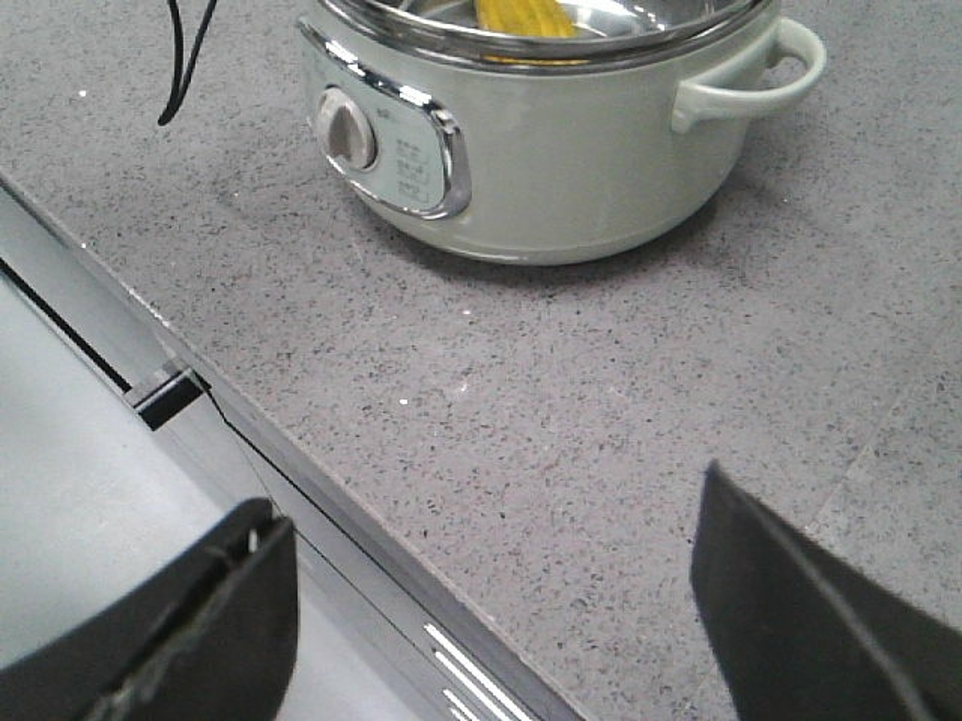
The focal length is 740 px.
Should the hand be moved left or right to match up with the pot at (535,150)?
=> Right
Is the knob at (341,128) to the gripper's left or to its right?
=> Left
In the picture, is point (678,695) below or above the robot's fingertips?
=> Below
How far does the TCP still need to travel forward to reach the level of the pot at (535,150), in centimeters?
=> 23.2 cm
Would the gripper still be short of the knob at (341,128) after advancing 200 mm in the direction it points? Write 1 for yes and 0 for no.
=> 1
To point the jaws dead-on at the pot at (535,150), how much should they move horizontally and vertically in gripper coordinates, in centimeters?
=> Right by 2.1 cm, then up by 3.6 cm
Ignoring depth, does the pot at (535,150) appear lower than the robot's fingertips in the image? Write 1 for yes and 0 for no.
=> 0
